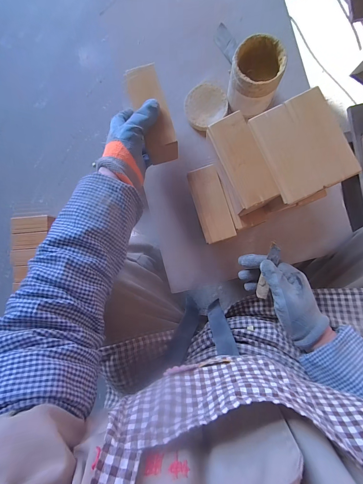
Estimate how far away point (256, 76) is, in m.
0.369
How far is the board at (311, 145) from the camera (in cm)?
31.7
